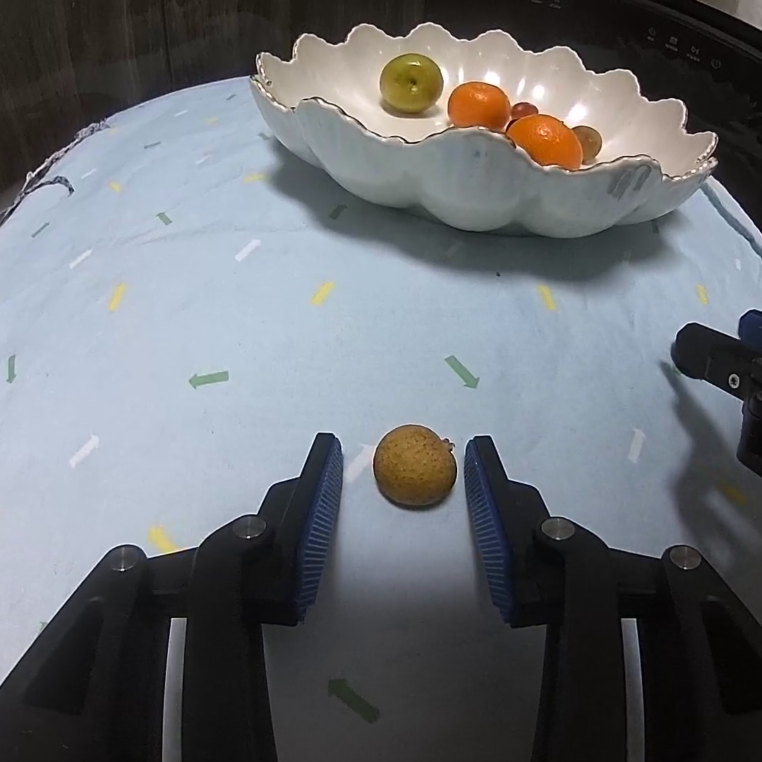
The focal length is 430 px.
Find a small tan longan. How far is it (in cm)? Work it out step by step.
Position in the image: (413, 475)
Endpoints: (372, 467), (456, 467)
Size in pixels = 456 − 372 = 84 px
True size ≈ 2.3 cm
Distance from the camera = focal length × true size / size in pixels = 430 × 2.3 / 84 = 11.8 cm
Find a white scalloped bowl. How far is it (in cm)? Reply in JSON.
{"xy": [479, 185], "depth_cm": 15.2}
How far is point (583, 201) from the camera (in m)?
0.155
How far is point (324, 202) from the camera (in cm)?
22.3
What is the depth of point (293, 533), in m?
0.079
